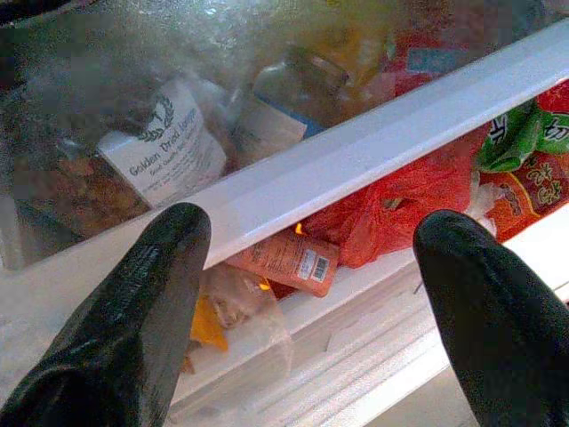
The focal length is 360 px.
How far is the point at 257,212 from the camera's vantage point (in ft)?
0.495

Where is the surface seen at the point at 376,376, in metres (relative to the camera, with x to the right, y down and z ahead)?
(0.136, 0.255, 0.559)

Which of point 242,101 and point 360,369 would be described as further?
point 360,369

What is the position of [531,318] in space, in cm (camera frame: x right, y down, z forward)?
(4.1, 1.8, 6.0)

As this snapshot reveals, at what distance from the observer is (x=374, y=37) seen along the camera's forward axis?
30.2 centimetres

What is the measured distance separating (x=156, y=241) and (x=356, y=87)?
25.6 cm

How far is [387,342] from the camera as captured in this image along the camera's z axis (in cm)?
58.2

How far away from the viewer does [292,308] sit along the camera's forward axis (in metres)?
0.341

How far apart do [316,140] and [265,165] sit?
0.089 feet

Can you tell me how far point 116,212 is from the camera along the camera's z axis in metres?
0.211

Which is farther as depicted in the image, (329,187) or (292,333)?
(292,333)

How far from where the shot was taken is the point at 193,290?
0.092 meters

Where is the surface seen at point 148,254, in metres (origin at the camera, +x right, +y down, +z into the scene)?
(-0.028, 0.009, 0.073)

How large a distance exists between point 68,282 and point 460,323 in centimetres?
12.6

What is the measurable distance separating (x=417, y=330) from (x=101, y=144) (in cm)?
55.4

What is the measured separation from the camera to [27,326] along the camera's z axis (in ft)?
0.399

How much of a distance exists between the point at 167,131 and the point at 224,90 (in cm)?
8.2

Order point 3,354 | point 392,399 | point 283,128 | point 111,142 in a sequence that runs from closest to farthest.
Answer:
1. point 3,354
2. point 111,142
3. point 283,128
4. point 392,399

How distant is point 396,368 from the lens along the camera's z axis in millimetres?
564

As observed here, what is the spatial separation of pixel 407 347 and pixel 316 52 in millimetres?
480

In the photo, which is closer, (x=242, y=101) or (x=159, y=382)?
(x=159, y=382)

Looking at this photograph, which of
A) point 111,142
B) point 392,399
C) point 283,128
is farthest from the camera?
point 392,399

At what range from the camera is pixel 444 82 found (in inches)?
7.17
